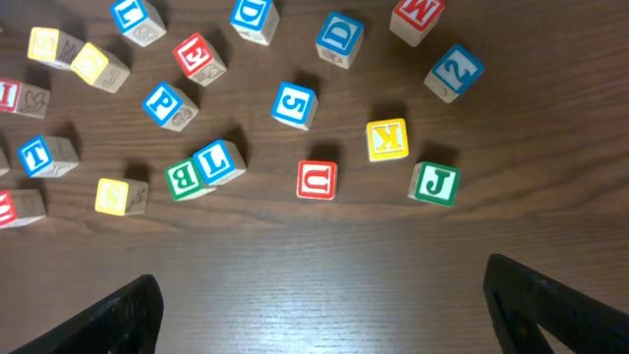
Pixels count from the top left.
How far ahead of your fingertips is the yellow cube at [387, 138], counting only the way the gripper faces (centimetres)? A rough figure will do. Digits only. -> 17
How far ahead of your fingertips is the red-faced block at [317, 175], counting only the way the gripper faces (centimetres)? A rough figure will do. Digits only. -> 16
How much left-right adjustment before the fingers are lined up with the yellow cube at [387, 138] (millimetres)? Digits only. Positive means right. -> +59
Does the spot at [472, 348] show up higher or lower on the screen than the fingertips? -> lower
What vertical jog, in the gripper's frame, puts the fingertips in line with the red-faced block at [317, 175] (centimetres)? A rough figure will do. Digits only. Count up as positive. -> -4
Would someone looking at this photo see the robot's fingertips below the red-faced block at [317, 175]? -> yes
